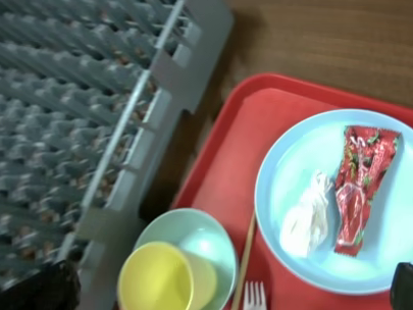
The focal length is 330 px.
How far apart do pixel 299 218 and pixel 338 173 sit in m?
0.063

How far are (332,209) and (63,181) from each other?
370mm

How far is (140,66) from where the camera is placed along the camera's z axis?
1.606ft

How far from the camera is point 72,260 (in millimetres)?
351

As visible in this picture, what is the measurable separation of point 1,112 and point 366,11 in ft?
1.931

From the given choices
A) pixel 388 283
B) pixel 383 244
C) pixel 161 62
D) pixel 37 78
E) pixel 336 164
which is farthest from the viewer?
pixel 37 78

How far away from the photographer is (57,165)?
0.510m

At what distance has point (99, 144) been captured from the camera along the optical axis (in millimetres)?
478

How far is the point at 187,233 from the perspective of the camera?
382 millimetres

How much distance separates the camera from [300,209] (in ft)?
1.110

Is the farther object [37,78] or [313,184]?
[37,78]

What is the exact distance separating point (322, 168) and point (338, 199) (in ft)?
0.128

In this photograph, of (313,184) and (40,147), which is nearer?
(313,184)

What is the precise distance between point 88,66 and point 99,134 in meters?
0.096

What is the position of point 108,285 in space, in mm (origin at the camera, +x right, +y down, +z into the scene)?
(-113, 152, 395)

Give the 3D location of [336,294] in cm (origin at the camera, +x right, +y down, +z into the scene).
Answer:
(12.7, 13.6, 31.1)

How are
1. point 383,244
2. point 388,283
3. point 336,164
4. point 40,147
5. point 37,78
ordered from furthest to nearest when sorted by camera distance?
point 37,78 > point 40,147 > point 336,164 > point 383,244 > point 388,283

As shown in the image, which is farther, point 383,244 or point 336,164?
point 336,164

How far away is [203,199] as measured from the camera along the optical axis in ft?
1.316

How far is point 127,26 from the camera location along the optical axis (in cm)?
52.1

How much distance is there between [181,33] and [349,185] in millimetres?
259

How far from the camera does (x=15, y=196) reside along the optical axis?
0.519 m

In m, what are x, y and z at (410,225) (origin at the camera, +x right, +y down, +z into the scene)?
(0.193, 0.067, 0.296)
